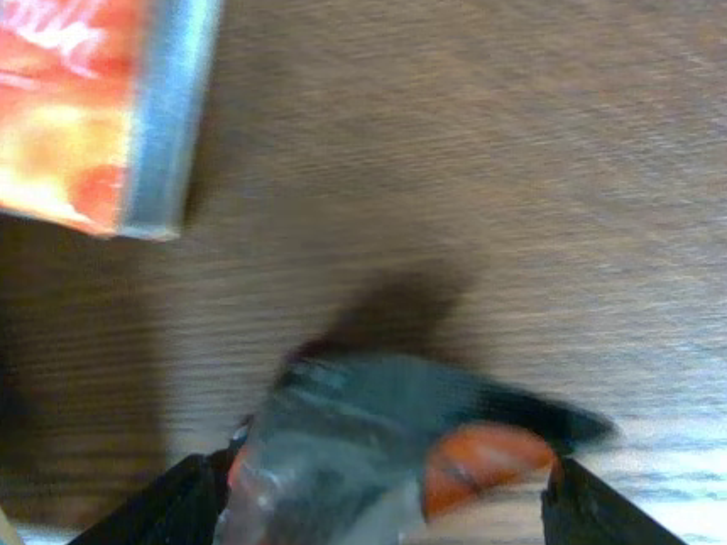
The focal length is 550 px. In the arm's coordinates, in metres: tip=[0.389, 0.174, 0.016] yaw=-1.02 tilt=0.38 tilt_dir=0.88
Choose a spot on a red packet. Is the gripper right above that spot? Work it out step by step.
Red packet: pixel (41, 73)
Going straight down, the gripper lands at: (387, 451)
Error right in the picture ≈ -0.058 m
Error up in the picture ≈ 0.071 m
Picture right, in the arm's axes = (cos(yaw), sin(yaw)) = (cos(-1.02), sin(-1.02)) = (0.523, -0.852)
Picture up, in the arm's axes = (-sin(yaw), cos(yaw)) = (0.852, 0.523)
Move = error right × picture right + error up × picture up = -0.058 × (0.523, -0.852) + 0.071 × (0.852, 0.523) = (0.030, 0.087) m
Goal = tip + move = (0.389, 0.174) + (0.030, 0.087) = (0.419, 0.261) m
Distance to move = √(0.030² + 0.087²) = 0.092 m
Lined up (within 0.02 m)? 0.092 ≥ 0.02, so no
